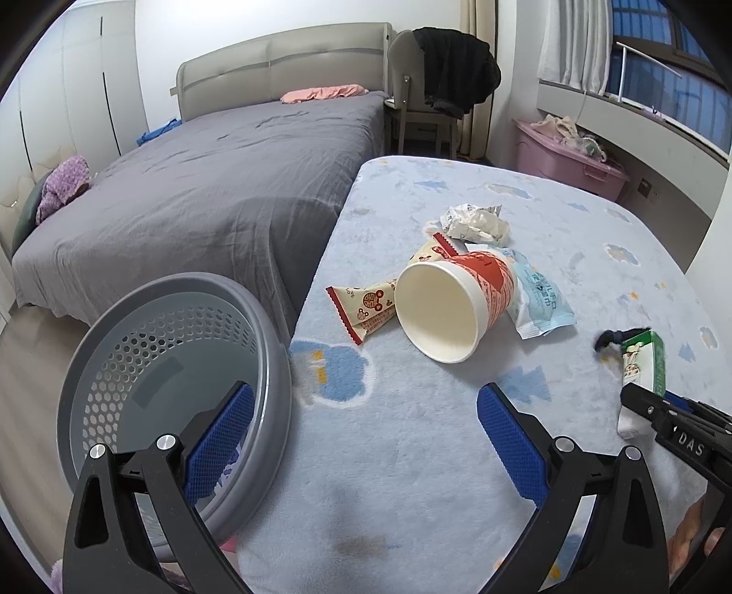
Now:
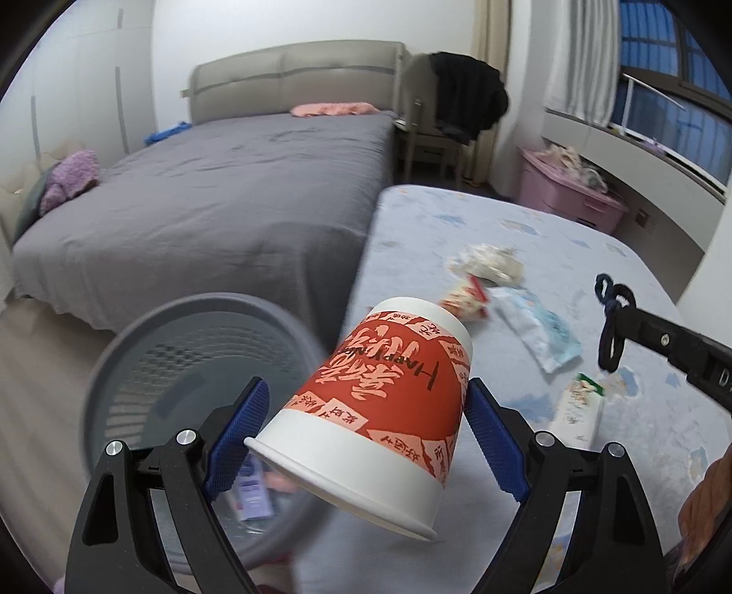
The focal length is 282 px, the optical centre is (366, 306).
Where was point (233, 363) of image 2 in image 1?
[206, 346]
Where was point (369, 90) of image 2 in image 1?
[358, 72]
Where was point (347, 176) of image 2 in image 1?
[323, 150]
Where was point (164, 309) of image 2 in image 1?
[133, 295]
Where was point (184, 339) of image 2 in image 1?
[155, 323]
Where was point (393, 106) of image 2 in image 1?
[384, 86]
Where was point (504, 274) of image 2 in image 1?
[486, 233]
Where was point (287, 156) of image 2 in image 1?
[267, 139]
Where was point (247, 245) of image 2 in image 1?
[216, 226]
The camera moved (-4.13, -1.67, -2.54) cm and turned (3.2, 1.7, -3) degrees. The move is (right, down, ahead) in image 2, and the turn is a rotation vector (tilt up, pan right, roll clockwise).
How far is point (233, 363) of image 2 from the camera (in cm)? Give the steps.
Match in image 1: (206, 346)
Lens distortion: too large to triangulate
Depth by eye ~ 31.8 cm
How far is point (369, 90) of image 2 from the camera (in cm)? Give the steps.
Match in image 1: (358, 72)
Lens distortion: too large to triangulate
Depth by eye ~ 162.7 cm
